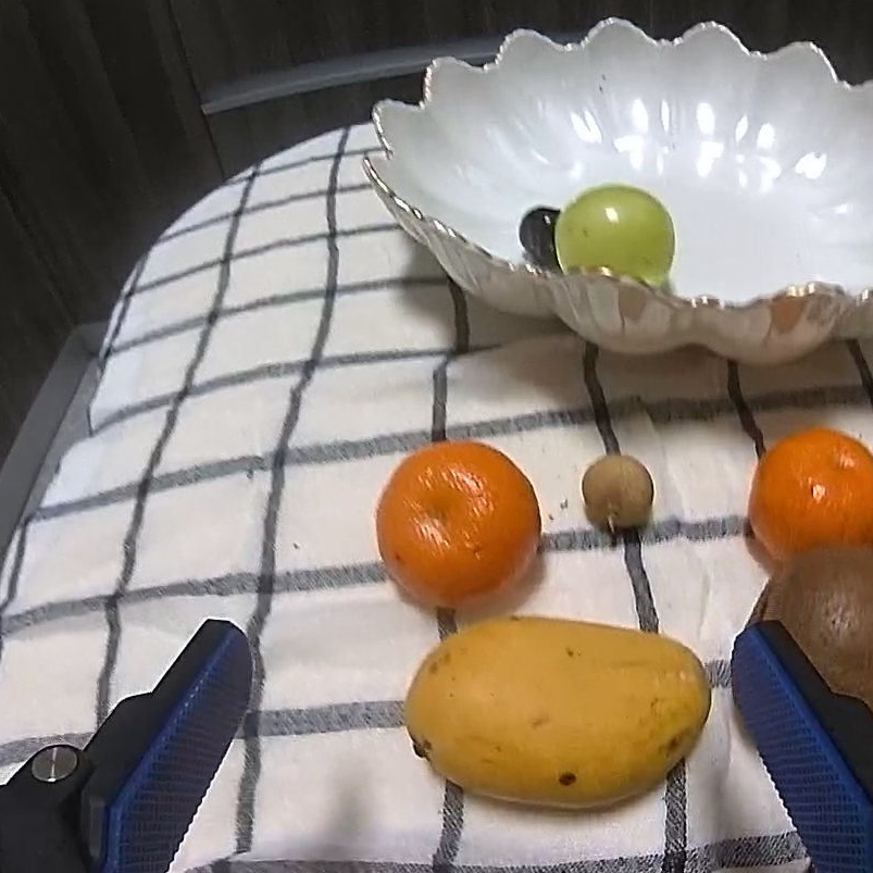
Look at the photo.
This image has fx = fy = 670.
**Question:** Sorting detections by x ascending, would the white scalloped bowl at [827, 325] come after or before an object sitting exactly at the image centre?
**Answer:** after

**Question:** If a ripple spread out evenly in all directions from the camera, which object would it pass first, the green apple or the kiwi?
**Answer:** the kiwi

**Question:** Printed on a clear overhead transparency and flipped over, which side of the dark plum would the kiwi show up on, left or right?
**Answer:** left

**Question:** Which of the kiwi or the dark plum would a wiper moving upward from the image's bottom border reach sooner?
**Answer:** the kiwi

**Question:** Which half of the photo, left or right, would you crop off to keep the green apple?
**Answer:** left

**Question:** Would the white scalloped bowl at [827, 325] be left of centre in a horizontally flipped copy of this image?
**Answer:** yes

